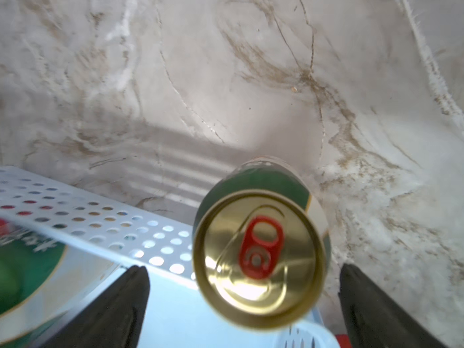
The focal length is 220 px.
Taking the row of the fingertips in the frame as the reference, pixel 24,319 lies below it.
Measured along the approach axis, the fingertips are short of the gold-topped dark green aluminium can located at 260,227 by 5 millimeters.
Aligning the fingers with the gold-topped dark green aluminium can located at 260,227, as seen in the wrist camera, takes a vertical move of 21 millimeters up.
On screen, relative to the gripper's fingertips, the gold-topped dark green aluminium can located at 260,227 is higher.
